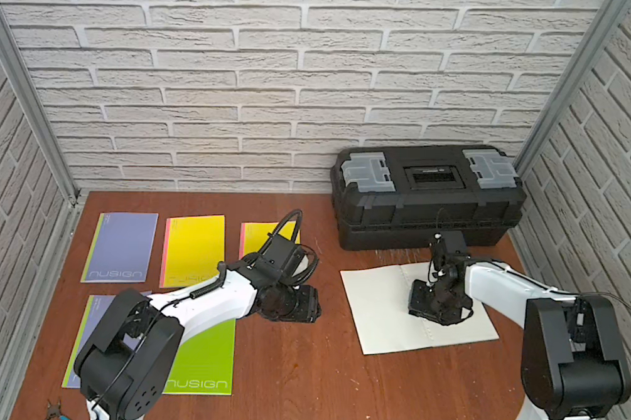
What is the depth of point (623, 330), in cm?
85.7
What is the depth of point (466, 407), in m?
0.881
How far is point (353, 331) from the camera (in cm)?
97.6
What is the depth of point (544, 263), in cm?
110.4
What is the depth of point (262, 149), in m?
1.166
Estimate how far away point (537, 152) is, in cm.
112.3
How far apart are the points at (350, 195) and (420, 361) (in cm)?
38.0
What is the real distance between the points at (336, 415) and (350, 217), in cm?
41.4
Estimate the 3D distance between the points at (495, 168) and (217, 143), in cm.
66.2
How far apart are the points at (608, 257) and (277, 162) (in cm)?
75.1
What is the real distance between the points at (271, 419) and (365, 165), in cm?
58.7
